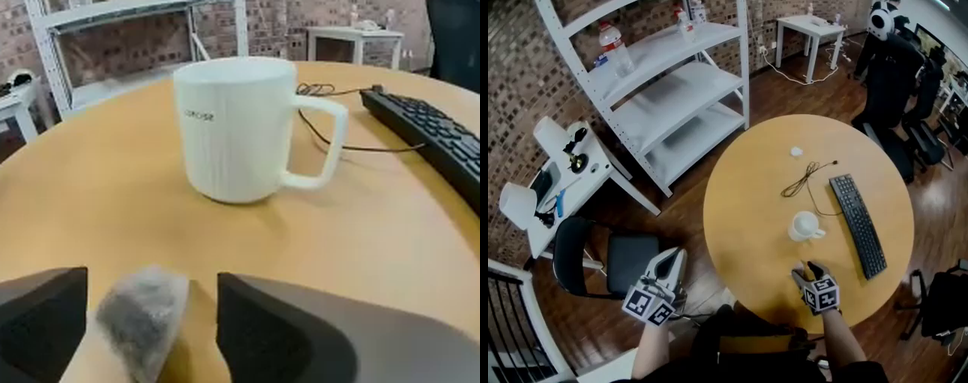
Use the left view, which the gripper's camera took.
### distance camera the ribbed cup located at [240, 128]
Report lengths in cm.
Around 14.8 cm

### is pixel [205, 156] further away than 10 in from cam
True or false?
False

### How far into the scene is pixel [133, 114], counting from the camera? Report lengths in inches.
Around 14.2 in

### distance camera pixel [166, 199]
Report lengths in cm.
Around 19.4 cm

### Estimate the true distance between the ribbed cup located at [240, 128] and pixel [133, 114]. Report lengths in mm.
Around 293 mm

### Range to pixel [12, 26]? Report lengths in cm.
Around 76.1 cm

